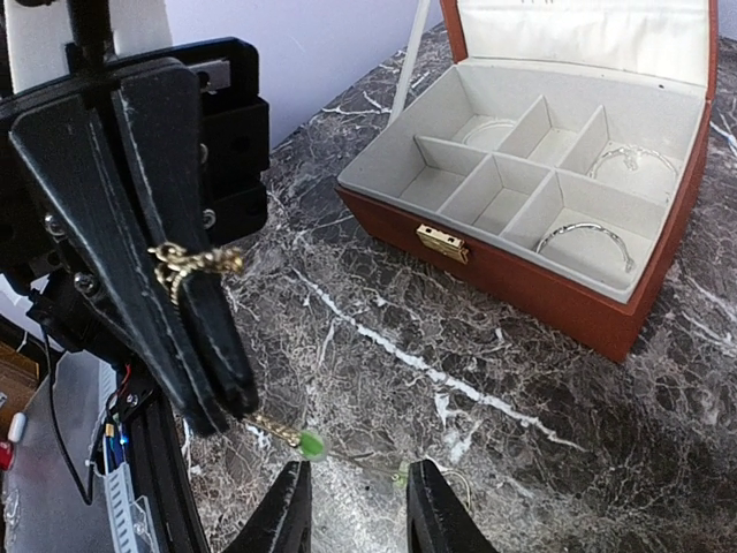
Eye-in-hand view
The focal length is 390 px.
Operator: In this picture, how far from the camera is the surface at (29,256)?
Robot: 9.1 centimeters.
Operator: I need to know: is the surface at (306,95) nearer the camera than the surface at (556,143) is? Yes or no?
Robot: No.
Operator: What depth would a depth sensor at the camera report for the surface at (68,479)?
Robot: 36.1 centimeters.
